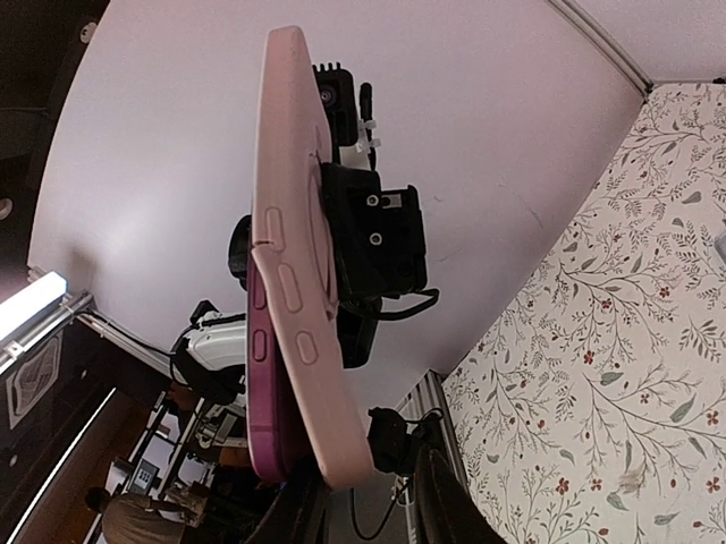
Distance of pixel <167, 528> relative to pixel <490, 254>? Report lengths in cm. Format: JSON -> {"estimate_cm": 270.4}
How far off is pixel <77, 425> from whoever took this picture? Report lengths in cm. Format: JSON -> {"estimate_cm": 363.4}
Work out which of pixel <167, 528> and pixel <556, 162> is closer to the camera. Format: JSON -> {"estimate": "pixel <556, 162>"}
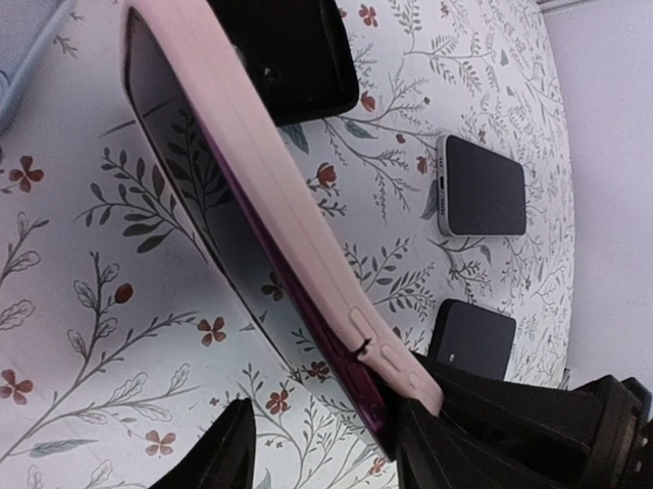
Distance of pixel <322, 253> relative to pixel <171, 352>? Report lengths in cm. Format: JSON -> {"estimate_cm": 9.0}
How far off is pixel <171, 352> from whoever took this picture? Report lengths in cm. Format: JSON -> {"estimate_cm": 12.1}
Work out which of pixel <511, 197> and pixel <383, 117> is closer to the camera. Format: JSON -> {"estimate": "pixel <383, 117>"}
